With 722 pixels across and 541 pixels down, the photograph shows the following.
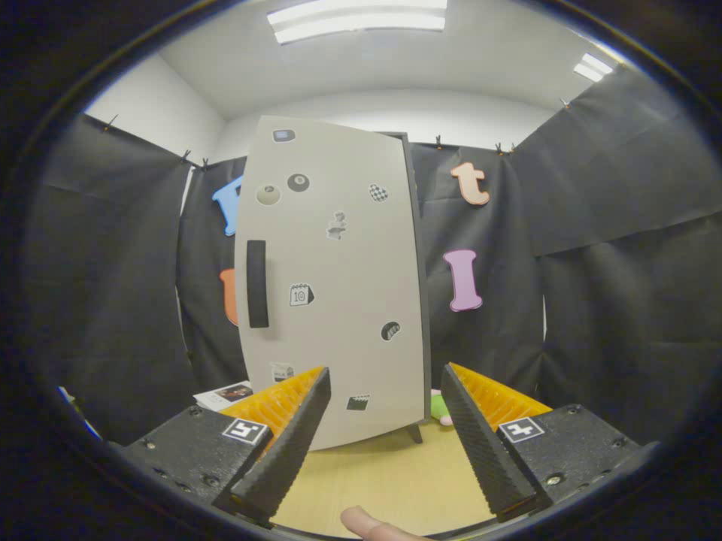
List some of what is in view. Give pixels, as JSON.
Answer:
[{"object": "wood tabletop", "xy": [374, 481]}]

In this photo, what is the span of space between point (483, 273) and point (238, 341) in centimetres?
118.4

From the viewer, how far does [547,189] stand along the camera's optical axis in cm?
86.4

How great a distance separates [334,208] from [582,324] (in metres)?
1.067

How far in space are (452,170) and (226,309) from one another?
54.01 inches

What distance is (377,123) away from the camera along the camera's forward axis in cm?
134.1

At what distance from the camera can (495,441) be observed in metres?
0.061

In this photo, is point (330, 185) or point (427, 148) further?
point (427, 148)

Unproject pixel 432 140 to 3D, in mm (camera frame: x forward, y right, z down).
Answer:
(1244, 405, -900)

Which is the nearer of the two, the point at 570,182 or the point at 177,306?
the point at 570,182

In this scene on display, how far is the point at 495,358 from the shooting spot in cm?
95.9

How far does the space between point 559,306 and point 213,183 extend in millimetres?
1882

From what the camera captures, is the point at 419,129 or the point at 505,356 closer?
the point at 505,356

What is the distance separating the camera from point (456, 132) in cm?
124.2

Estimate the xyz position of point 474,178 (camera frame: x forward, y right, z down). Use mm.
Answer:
(1100, 579, -558)

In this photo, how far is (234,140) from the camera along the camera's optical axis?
155.6 centimetres

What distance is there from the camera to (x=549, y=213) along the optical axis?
877 mm

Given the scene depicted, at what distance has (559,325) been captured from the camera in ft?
2.717
